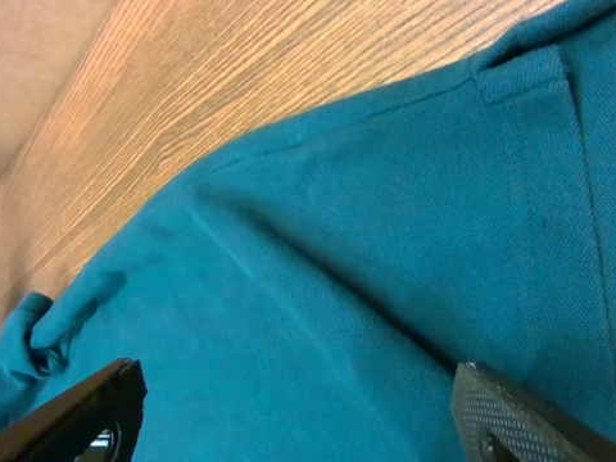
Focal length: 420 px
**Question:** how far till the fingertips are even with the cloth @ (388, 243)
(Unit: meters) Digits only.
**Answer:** 0.081

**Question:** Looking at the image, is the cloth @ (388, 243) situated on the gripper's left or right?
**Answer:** right

